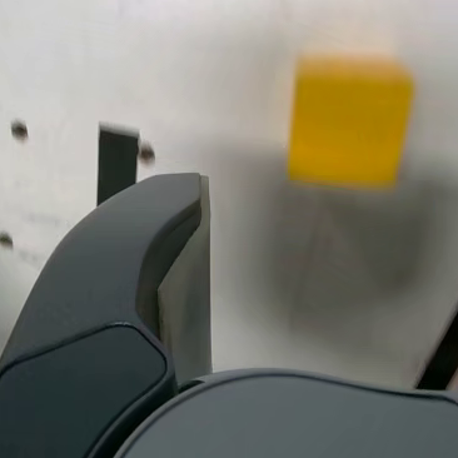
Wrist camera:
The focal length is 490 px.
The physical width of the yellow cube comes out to 3.8 cm.
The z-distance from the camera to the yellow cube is 16.6 cm.
